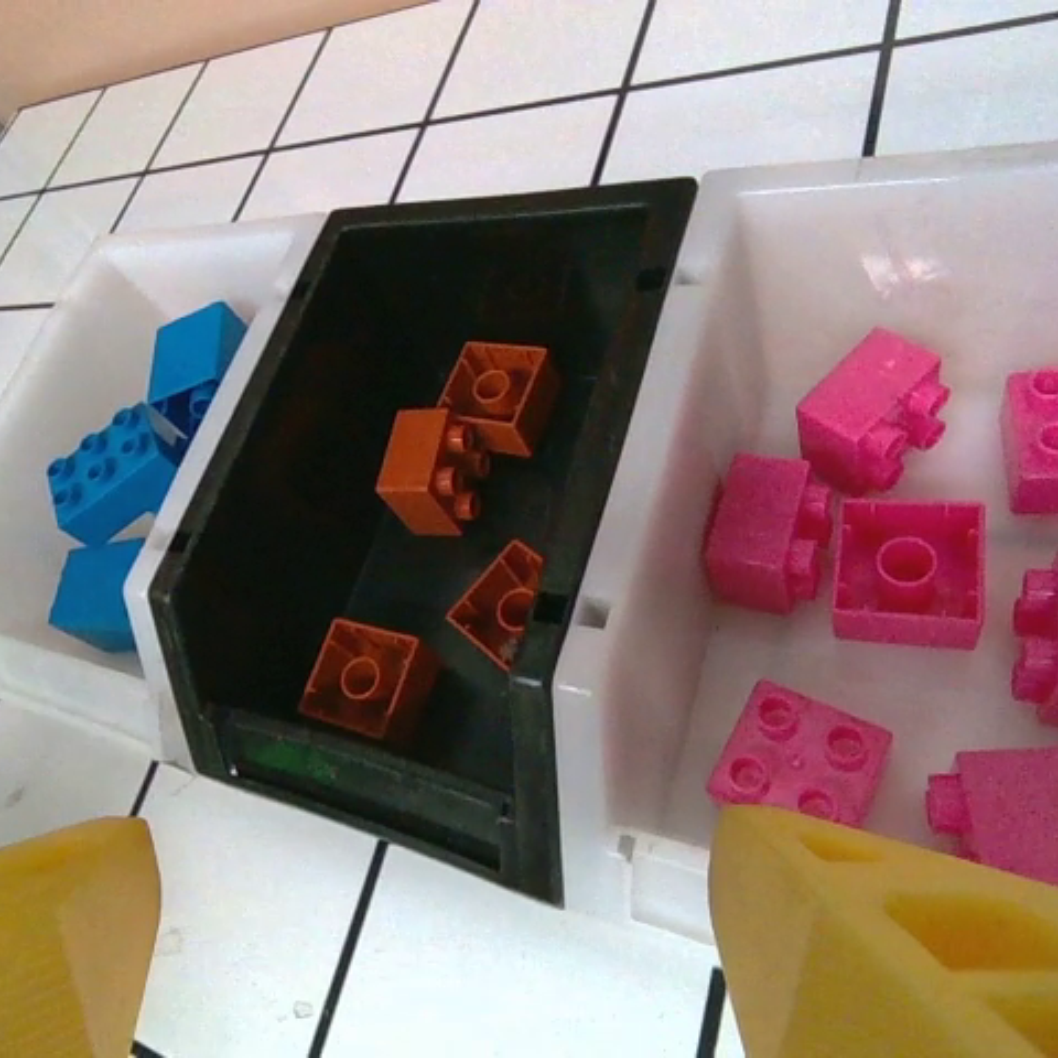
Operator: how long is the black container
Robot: Estimated 18.1 centimetres.
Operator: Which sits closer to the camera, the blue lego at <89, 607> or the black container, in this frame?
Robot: The black container, it seems.
